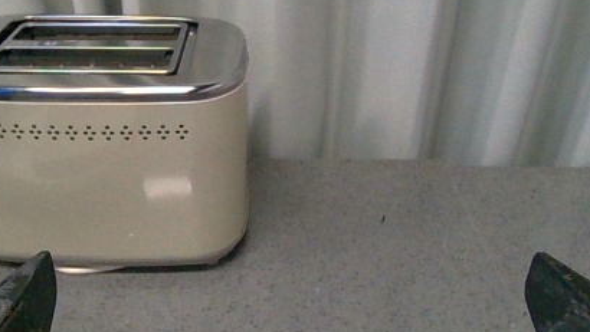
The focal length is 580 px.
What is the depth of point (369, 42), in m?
0.611
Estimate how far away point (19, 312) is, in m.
0.083
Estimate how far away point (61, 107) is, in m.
0.402
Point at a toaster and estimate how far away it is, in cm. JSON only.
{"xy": [92, 132], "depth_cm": 41.4}
